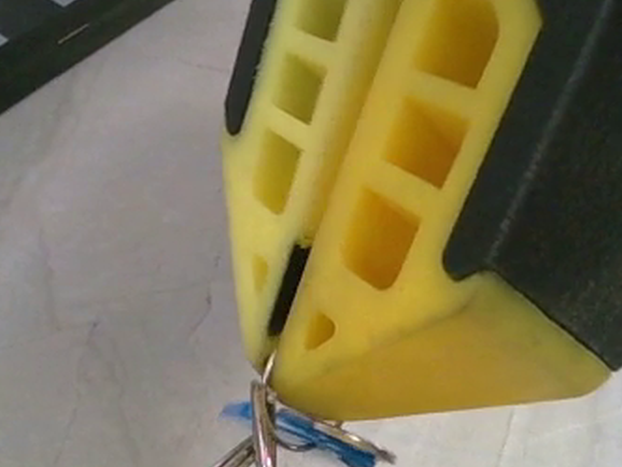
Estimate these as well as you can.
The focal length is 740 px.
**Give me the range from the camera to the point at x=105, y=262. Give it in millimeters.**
357 mm

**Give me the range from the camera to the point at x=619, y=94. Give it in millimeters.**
68 mm

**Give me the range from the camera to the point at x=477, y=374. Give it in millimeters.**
85 mm

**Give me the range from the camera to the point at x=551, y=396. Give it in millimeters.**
90 mm

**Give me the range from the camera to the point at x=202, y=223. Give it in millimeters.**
372 mm

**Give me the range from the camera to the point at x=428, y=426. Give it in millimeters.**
304 mm

